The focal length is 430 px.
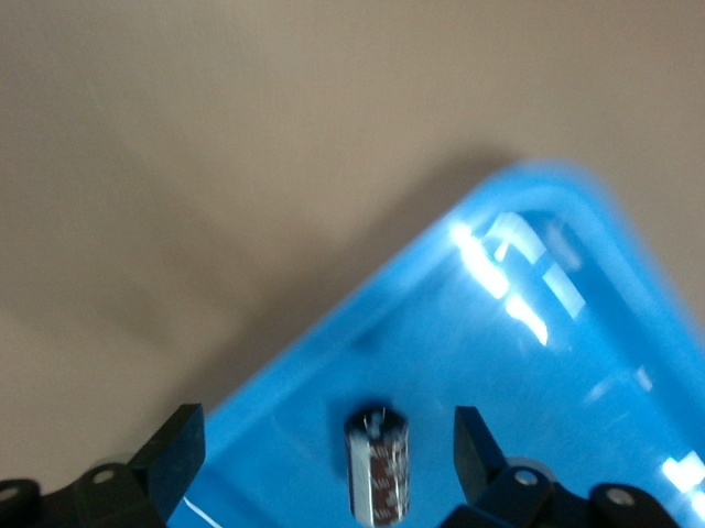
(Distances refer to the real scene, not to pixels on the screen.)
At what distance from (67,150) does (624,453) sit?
1.007 feet

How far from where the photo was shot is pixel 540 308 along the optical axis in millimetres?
203

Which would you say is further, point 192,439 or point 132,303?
point 132,303

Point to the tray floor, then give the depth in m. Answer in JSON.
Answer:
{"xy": [529, 364], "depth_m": 0.210}

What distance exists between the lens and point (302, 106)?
0.178 meters

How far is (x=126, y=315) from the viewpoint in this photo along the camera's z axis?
19.4cm

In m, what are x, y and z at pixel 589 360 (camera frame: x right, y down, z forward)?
(0.117, 0.046, 0.212)

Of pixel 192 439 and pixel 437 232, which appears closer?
pixel 192 439

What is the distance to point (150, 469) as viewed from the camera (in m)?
0.115

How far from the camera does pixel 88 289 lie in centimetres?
19.0

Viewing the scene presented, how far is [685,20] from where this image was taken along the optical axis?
181 millimetres

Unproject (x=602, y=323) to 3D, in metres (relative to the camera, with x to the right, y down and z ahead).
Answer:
(0.118, 0.027, 0.204)

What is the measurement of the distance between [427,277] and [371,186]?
4.9 centimetres

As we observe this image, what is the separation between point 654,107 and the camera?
0.188 m

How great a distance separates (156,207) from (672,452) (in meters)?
0.289

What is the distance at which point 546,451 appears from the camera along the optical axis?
22.3 centimetres

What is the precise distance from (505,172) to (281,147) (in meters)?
0.099

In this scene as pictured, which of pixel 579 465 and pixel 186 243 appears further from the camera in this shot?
pixel 579 465

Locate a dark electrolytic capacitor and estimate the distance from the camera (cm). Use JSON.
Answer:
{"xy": [378, 468], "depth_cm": 19.0}
